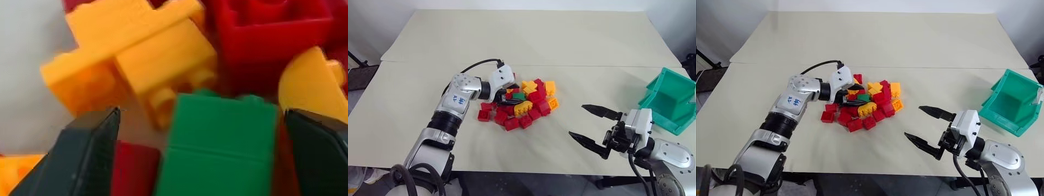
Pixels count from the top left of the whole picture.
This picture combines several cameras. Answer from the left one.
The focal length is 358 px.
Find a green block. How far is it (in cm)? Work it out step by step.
Position in the image: (217, 161)
Edge pixels: (166, 147), (273, 167)
Size in pixels = √((273 − 166)² + (167 − 147)²) = 109 px
Actual size ≈ 3.2 cm
Distance from the camera = focal length × actual size ÷ size in pixels = 358 × 3.2 ÷ 109 = 10.5 cm
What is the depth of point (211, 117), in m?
0.11
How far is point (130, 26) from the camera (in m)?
0.13
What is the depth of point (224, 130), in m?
0.11
